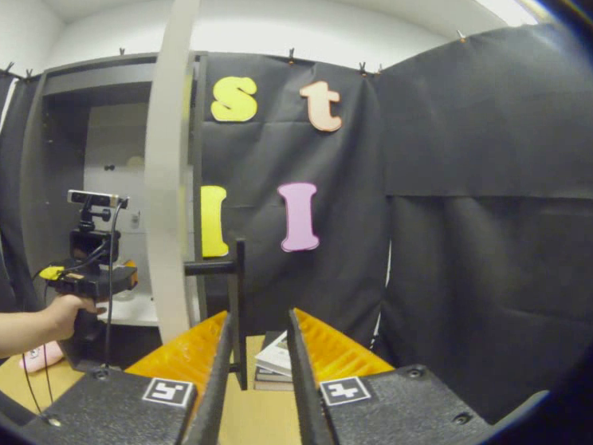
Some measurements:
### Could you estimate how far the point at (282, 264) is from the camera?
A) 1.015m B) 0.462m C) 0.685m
A

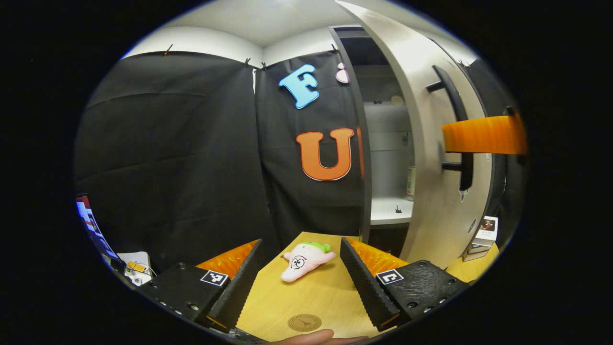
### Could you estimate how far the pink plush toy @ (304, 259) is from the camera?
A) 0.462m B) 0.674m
A

